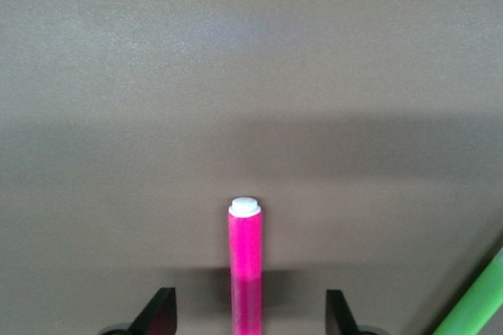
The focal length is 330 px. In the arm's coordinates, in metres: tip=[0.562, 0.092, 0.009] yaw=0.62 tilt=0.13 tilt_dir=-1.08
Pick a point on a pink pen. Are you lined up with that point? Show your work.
Pink pen: pixel (244, 289)
Where the gripper would land: (253, 303)
Gap right in the picture ≈ -0.004 m
Gap up in the picture ≈ 0.009 m
Picture right, in the arm's axes = (cos(yaw), sin(yaw)) = (cos(0.62), sin(0.62)) = (0.814, 0.581)
Picture up, in the arm's axes = (-sin(yaw), cos(yaw)) = (-0.581, 0.814)
Move = gap right × picture right + gap up × picture up = -0.004 × (0.814, 0.581) + 0.009 × (-0.581, 0.814) = (-0.008, 0.005) m
Goal = tip + move = (0.562, 0.092) + (-0.008, 0.005) = (0.554, 0.097) m
Distance to move = √((-0.008)² + 0.005²) = 0.009 m
Lined up (within 0.02 m)? 0.009 < 0.02, so yes
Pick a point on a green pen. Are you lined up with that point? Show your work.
Green pen: pixel (496, 289)
Where the gripper would land: (253, 303)
Gap right in the picture ≈ 0.123 m
Gap up in the picture ≈ 0.005 m
Picture right, in the arm's axes = (cos(yaw), sin(yaw)) = (cos(0.62), sin(0.62)) = (0.814, 0.581)
Picture up, in the arm's axes = (-sin(yaw), cos(yaw)) = (-0.581, 0.814)
Move = gap right × picture right + gap up × picture up = 0.123 × (0.814, 0.581) + 0.005 × (-0.581, 0.814) = (0.097, 0.076) m
Goal = tip + move = (0.562, 0.092) + (0.097, 0.076) = (0.659, 0.168) m
Distance to move = √(0.097² + 0.076²) = 0.123 m
Lined up (within 0.02 m)? 0.123 ≥ 0.02, so no
